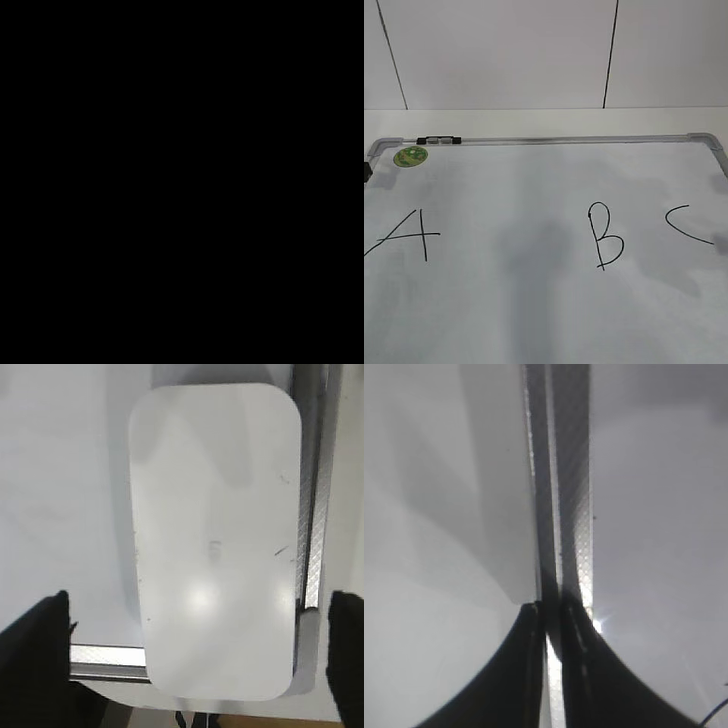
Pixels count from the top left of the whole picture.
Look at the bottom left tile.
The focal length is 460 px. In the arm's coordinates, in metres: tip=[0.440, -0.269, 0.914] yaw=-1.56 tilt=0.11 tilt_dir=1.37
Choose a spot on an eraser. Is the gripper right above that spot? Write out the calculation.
Eraser: pixel (216, 541)
Going straight down, the gripper lands at: (210, 535)
Offset right in the picture: about 0.002 m
Offset up in the picture: about -0.002 m
Picture right, in the arm's axes = (cos(yaw), sin(yaw)) = (cos(-1.56), sin(-1.56)) = (0.011, -1.000)
Picture up, in the arm's axes = (-sin(yaw), cos(yaw)) = (1.000, 0.011)
Move = offset right * picture right + offset up * picture up = 0.002 * (0.011, -1.000) + (-0.002) * (1.000, 0.011) = (-0.002, -0.002) m
New position = tip + move = (0.440, -0.269) + (-0.002, -0.002) = (0.438, -0.271) m
Distance to move = sqrt((-0.002)^2 + (-0.002)^2) = 0.003 m
Lined up (within 0.02 m)? 0.003 < 0.02, so yes
